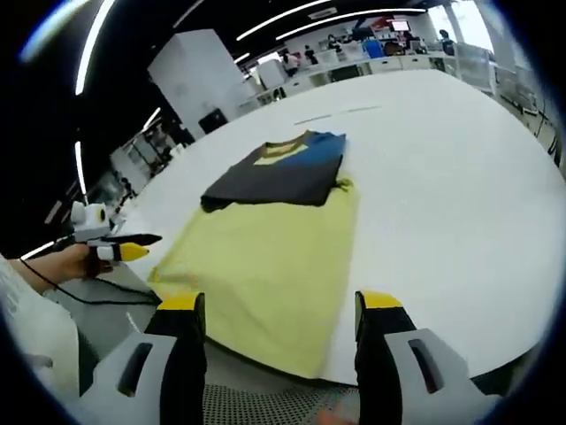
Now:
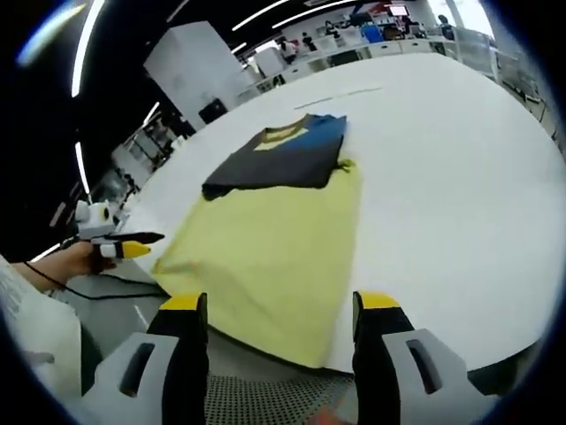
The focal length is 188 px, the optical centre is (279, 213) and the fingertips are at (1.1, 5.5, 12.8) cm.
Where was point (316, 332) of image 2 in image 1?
[312, 344]
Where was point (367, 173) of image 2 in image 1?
[364, 193]
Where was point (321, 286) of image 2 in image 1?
[318, 300]
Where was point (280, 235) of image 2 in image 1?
[278, 251]
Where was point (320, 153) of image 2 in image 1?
[319, 171]
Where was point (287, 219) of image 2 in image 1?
[286, 235]
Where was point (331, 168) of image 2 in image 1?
[329, 187]
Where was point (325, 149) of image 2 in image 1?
[324, 167]
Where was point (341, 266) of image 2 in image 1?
[338, 282]
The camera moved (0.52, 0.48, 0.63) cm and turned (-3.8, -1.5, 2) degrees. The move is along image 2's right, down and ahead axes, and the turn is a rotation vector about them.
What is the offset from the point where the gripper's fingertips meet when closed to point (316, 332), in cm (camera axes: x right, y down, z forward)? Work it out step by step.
Same point in image 1: (312, 344)
Lens distortion: too large to triangulate
Estimated depth ≈ 12.7 cm
Right of the camera ≈ 3.0 cm
Down from the camera ≈ 9.7 cm
Offset = (right, down, depth) - fingertips = (3.0, 9.7, 12.7) - (1.1, 5.5, 12.8) = (1.9, 4.2, -0.1) cm
Between the fingers? no
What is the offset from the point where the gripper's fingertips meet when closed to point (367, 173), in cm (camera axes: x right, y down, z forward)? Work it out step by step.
Same point in image 1: (364, 193)
Lens distortion: small
Corrected for the turn = (364, 193) rotated by (3.8, 1.5, -2) degrees = (370, 177)
Shift in y = 177 - 173 = 4 px, too small to triangulate
Estimated depth ≈ 21.5 cm
Right of the camera ≈ 11.1 cm
Down from the camera ≈ -4.9 cm
Offset = (right, down, depth) - fingertips = (11.1, -4.9, 21.5) - (1.1, 5.5, 12.8) = (10.0, -10.4, 8.7) cm
Between the fingers? no
